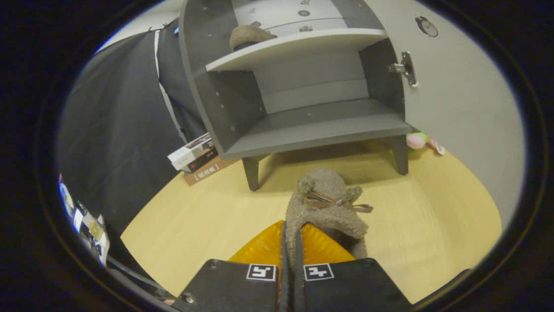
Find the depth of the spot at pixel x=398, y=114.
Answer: The depth at the spot at pixel x=398, y=114 is 22.1cm.
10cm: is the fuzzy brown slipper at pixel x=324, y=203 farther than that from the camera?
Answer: yes
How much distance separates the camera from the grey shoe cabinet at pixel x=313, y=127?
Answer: Along the camera's viewing axis, the grey shoe cabinet at pixel x=313, y=127 is 27.4cm out.
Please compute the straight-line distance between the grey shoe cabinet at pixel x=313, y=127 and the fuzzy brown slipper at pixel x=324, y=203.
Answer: A straight line from the grey shoe cabinet at pixel x=313, y=127 to the fuzzy brown slipper at pixel x=324, y=203 would be 17.9cm long.
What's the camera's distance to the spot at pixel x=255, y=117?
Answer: The spot at pixel x=255, y=117 sits 43.6cm from the camera.
